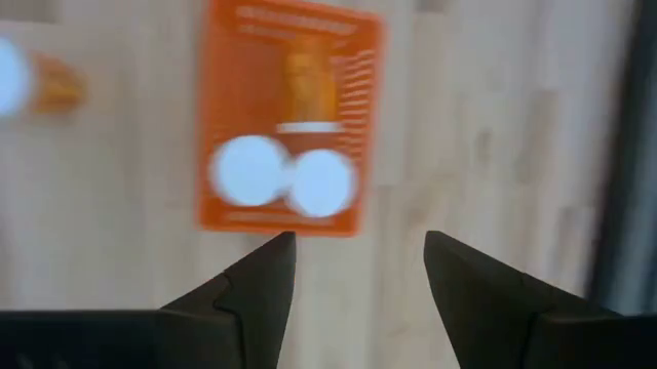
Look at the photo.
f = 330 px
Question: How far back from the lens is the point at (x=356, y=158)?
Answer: ~238 mm

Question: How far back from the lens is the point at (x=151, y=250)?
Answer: ~271 mm

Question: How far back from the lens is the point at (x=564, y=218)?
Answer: ~345 mm

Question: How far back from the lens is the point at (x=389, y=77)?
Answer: ~284 mm

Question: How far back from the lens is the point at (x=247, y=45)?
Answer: ~257 mm

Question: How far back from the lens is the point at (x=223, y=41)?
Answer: ~228 mm

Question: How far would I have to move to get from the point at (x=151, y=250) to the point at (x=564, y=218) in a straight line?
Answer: ~398 mm

